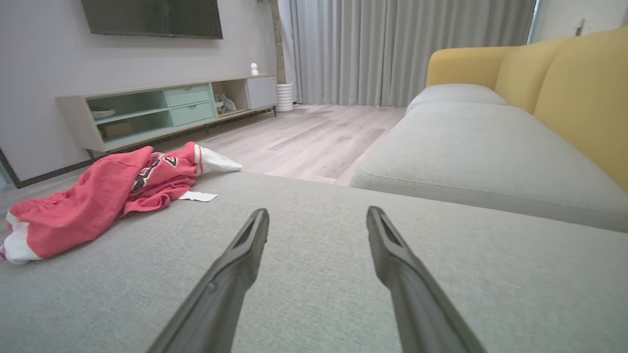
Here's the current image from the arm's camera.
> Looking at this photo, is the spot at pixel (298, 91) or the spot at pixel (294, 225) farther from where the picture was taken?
the spot at pixel (298, 91)
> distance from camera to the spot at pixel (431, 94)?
about 1.68 m
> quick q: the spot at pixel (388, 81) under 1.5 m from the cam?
no
